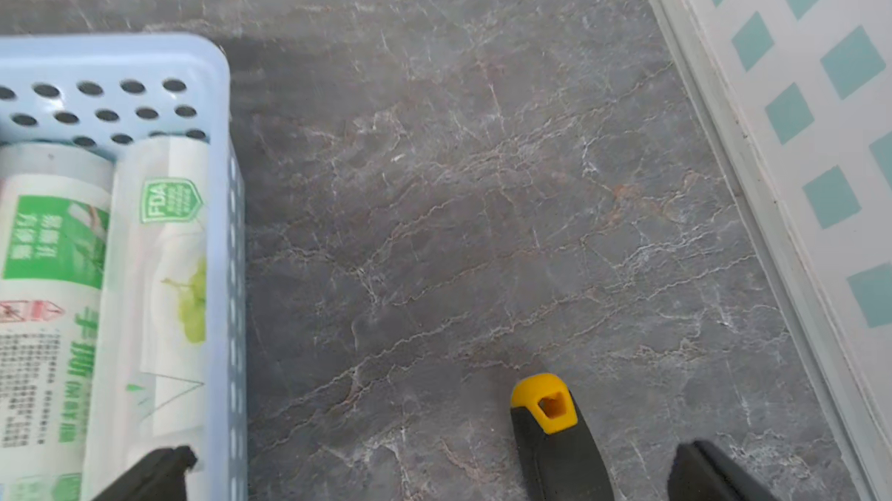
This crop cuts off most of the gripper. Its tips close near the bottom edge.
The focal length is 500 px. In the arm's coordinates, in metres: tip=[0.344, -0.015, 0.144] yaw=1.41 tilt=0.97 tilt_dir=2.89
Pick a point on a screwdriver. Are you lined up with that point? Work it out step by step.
Screwdriver: pixel (562, 465)
Spot straight below the gripper: (389, 493)
Gap right in the image ≈ 0.065 m
Gap up in the image ≈ 0.010 m
Image right, in the arm's axes = (cos(yaw), sin(yaw)) = (cos(1.41), sin(1.41)) = (0.160, 0.987)
Image up, in the arm's axes = (-sin(yaw), cos(yaw)) = (-0.987, 0.160)
Move = gap right * image right + gap up * image up = 0.065 * (0.160, 0.987) + 0.010 * (-0.987, 0.160) = (0.001, 0.066) m
Goal = tip + move = (0.344, -0.015) + (0.001, 0.066) = (0.345, 0.051) m
Length of the move = sqrt(0.001^2 + 0.066^2) = 0.066 m
Lined up (within 0.02 m)? 0.066 >= 0.02, so no
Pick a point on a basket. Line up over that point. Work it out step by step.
Basket: pixel (98, 92)
Spot straight below the gripper: (389, 493)
Gap right in the image ≈ -0.125 m
Gap up in the image ≈ 0.130 m
Image right, in the arm's axes = (cos(yaw), sin(yaw)) = (cos(1.41), sin(1.41)) = (0.160, 0.987)
Image up, in the arm's axes = (-sin(yaw), cos(yaw)) = (-0.987, 0.160)
Move = gap right * image right + gap up * image up = -0.125 * (0.160, 0.987) + 0.130 * (-0.987, 0.160) = (-0.148, -0.103) m
Goal = tip + move = (0.344, -0.015) + (-0.148, -0.103) = (0.196, -0.118) m
Length of the move = sqrt((-0.148)^2 + (-0.103)^2) = 0.180 m
Lined up before moving (within 0.02 m)? 0.180 >= 0.02, so no
